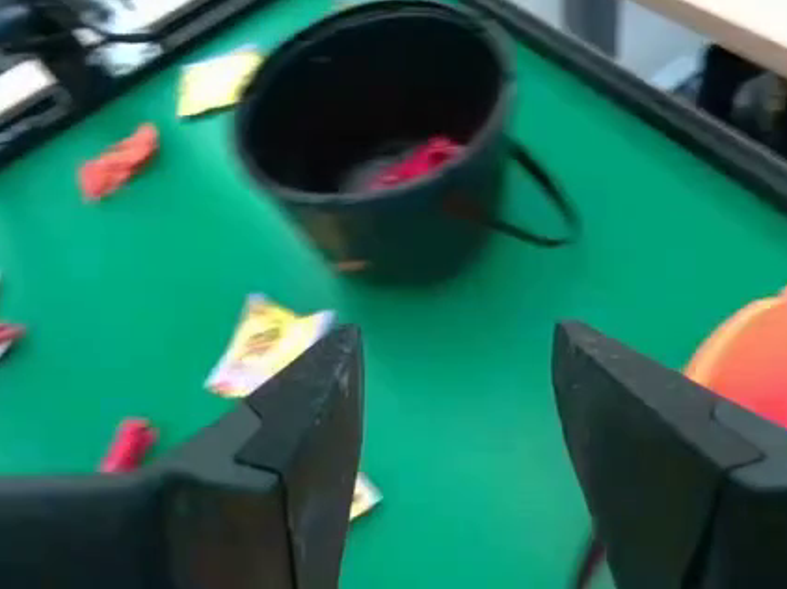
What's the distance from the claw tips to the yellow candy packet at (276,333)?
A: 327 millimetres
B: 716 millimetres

A: 327 millimetres

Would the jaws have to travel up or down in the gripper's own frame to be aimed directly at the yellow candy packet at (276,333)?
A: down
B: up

A: down

